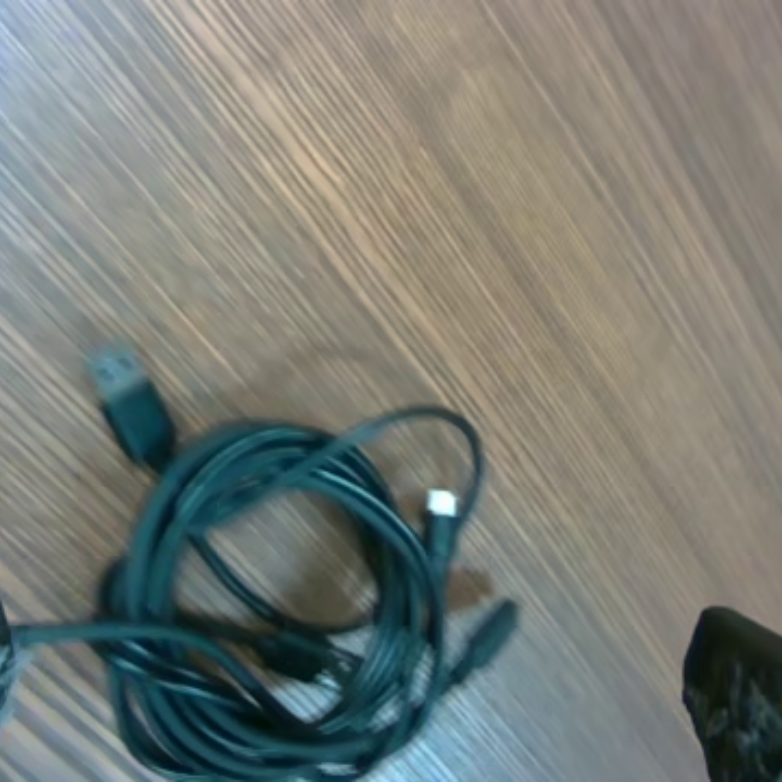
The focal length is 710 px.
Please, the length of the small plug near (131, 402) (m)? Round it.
Probably 0.03 m.
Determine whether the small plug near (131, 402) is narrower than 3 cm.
Yep.
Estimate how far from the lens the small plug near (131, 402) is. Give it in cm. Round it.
Around 18 cm.
